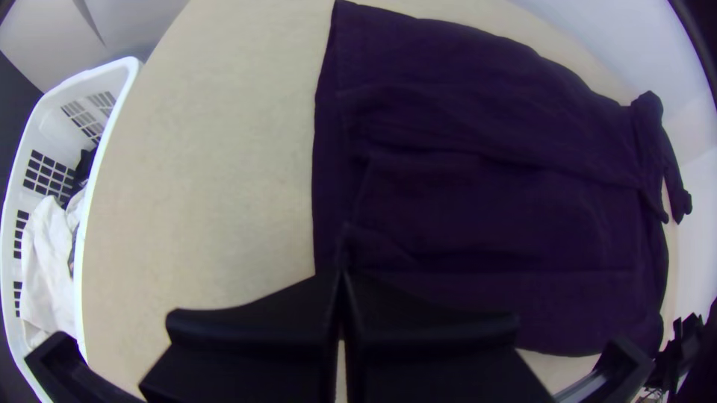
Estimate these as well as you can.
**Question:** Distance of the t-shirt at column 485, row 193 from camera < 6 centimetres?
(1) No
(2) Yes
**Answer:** (1)

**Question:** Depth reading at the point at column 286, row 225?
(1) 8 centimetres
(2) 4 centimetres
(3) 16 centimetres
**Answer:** (3)

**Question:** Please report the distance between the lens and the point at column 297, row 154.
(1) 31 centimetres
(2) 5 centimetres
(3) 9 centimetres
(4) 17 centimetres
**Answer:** (4)

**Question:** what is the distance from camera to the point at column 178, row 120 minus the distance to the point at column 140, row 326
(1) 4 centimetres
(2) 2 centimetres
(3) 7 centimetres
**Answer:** (1)

